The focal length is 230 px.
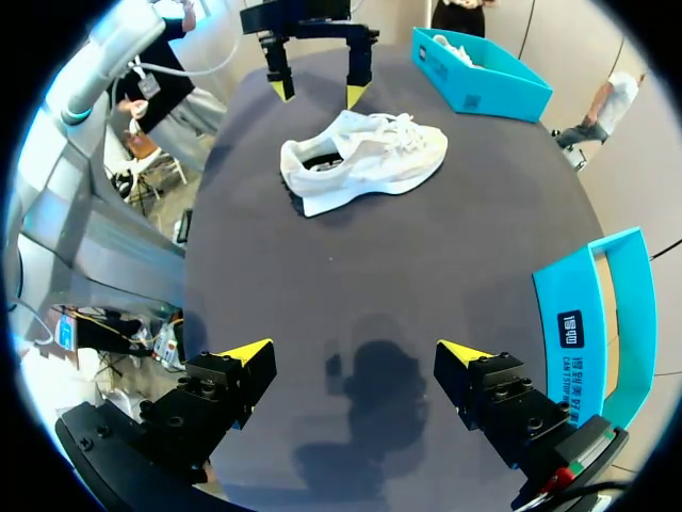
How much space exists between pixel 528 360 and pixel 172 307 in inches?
41.85

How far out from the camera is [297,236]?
357 mm

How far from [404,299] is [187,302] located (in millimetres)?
401

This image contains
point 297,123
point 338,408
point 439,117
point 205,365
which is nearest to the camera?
point 205,365

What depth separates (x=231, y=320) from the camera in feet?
1.071

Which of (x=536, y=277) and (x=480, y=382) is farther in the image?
(x=536, y=277)

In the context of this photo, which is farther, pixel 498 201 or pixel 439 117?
pixel 439 117

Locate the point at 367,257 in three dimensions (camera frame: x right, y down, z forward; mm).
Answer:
(18, -7, 335)

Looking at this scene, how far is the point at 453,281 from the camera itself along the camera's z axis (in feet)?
1.021

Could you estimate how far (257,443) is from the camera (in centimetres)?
26.0

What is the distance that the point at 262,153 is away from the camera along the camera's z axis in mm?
428

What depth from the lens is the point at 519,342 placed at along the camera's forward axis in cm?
26.9

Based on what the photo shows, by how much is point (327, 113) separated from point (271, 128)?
0.471 feet

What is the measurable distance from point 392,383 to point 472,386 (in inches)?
9.32

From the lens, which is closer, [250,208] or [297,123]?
[250,208]

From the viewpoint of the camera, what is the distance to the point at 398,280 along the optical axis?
0.320 meters

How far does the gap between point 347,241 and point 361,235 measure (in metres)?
0.024

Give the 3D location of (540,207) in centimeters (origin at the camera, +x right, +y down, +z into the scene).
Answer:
(37.6, -11.1, 32.9)

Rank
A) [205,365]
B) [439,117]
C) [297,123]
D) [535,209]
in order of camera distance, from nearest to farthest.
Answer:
[205,365], [535,209], [439,117], [297,123]

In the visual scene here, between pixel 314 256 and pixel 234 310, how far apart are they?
16.6cm

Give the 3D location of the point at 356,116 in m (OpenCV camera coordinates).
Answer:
(0.002, -0.216, 0.283)

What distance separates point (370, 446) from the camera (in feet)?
0.821

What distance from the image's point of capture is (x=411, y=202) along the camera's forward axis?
1.163 feet
